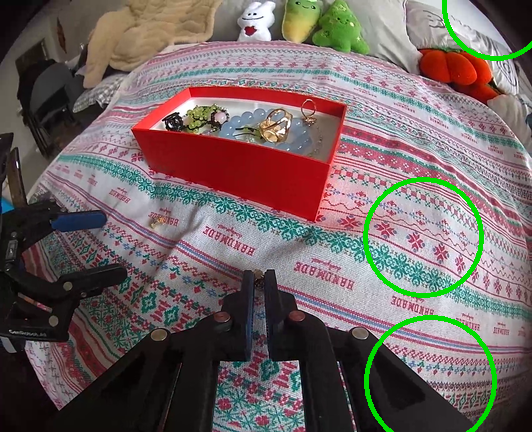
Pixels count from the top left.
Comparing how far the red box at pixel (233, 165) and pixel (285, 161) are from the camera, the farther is the red box at pixel (233, 165).
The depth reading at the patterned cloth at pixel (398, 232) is 12.7 cm.
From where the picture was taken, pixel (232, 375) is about 9.0 cm away.
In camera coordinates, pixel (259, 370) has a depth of 9.3 cm.
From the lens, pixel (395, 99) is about 23.8 cm away.
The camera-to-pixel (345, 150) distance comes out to 19.2 cm.
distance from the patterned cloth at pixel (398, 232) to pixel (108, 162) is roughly 31.0 cm
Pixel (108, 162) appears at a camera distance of 19.3 cm.
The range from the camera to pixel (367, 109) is 22.4 cm.
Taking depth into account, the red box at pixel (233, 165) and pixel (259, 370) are 13.3 cm apart.
